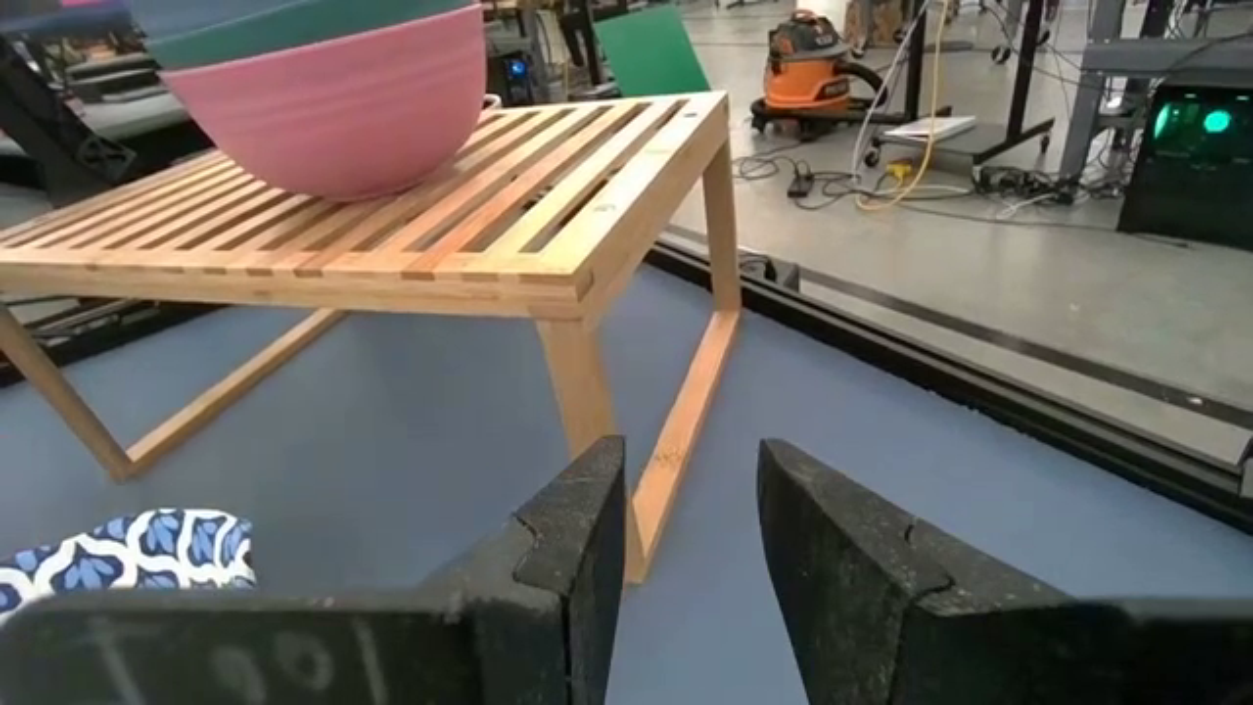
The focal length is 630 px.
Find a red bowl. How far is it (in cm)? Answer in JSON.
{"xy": [341, 116], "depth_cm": 27.0}
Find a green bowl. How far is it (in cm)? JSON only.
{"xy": [192, 46], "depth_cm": 25.8}
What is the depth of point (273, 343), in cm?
58.0
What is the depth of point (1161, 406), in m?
1.38
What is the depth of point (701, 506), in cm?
34.6
